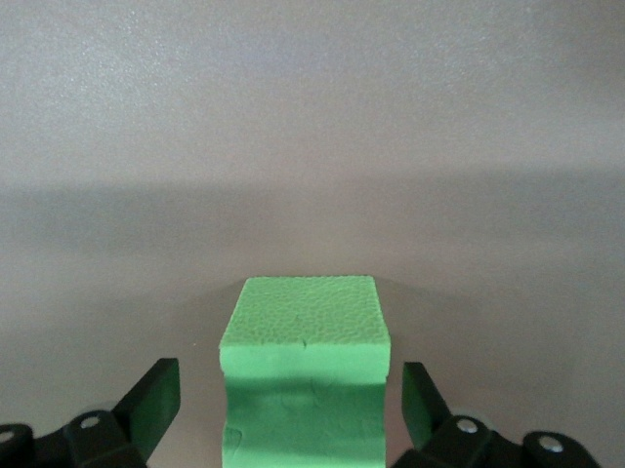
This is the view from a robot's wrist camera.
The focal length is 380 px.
**how much do i slide the jaws over and up or down so they're lined up on the green block
Reply in plain English.**
Needs 7 millimetres right and 29 millimetres up to point at the green block.

**How far does the camera sit from the green block? Reply in plain English.**
About 124 millimetres.

